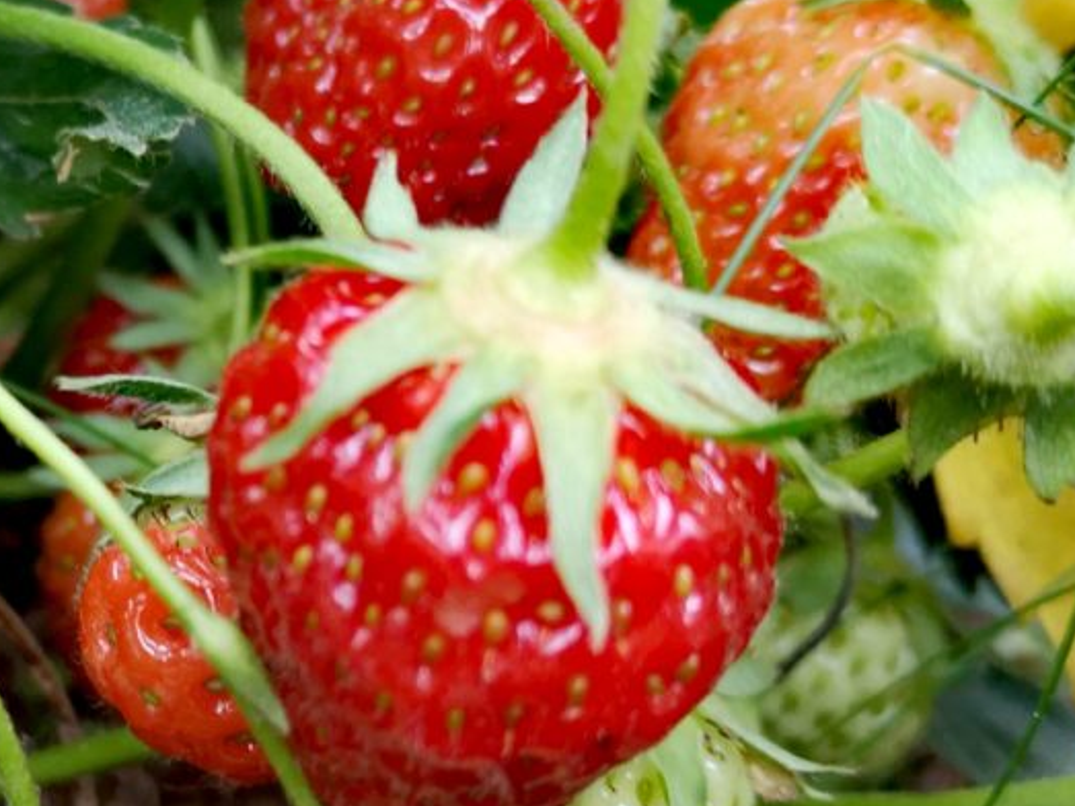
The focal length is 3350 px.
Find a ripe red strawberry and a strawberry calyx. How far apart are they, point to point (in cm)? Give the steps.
Ripe red strawberry: pixel (477, 558), depth ≈ 16.6 cm
Strawberry calyx: pixel (537, 350), depth ≈ 16.7 cm
Offset across the image ≈ 1.1 cm
Depth offset = 16.7 - 16.6 = 0.1 cm
Distance = √(offset across the image² + depth offset²) = √(1.1² + 0.1²) = 1.1 cm
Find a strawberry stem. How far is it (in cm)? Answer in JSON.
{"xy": [79, 480], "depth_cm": 17.6}
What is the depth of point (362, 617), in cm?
16.7
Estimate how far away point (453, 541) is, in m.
0.17
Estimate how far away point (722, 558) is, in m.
0.17
